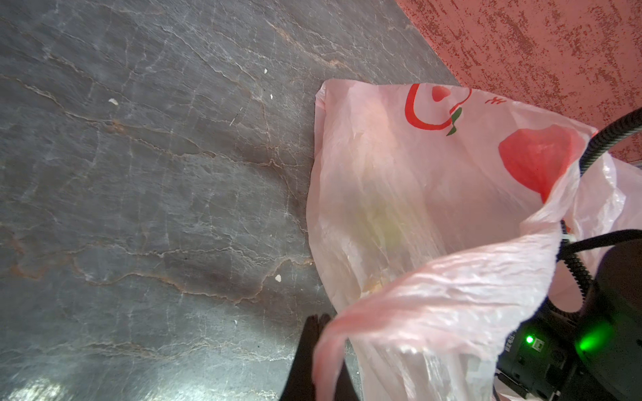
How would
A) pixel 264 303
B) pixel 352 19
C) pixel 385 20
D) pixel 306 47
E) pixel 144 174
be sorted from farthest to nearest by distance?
pixel 385 20 → pixel 352 19 → pixel 306 47 → pixel 264 303 → pixel 144 174

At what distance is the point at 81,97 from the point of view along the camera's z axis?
16.5 cm

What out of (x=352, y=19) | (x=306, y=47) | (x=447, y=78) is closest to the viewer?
(x=306, y=47)

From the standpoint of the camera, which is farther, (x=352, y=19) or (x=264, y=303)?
(x=352, y=19)

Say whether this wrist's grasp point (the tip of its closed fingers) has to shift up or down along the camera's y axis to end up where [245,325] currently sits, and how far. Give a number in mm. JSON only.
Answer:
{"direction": "down", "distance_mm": 50}

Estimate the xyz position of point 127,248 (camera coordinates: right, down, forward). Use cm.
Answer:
(-13.7, 3.3, 16.2)

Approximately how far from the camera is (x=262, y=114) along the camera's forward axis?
0.799ft

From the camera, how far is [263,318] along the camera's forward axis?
7.91 inches

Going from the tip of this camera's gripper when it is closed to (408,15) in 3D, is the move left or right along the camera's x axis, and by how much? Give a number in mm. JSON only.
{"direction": "right", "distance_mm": 197}

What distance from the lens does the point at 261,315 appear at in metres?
0.201

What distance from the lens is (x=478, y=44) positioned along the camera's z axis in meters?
0.510

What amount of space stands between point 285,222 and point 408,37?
18.23 inches

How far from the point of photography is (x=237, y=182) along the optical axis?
214mm

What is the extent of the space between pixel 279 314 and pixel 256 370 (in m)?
0.043

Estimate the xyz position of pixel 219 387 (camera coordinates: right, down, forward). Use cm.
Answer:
(-7.7, 13.6, 17.4)

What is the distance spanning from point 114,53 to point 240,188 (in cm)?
13.9

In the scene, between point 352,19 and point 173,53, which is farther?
point 352,19

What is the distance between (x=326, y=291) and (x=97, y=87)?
0.835 ft

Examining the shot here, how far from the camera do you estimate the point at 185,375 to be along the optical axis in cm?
16.4

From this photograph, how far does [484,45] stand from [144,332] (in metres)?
0.737

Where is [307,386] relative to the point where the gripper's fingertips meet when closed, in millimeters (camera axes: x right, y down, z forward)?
(-2, -3, -33)

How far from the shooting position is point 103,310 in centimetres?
14.9

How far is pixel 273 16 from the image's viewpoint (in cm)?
28.1

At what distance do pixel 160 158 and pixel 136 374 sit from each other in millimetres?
145

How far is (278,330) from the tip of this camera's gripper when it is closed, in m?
0.132

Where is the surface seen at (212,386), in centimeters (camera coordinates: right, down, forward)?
(-8.1, 13.3, 17.1)

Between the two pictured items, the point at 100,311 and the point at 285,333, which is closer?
the point at 100,311
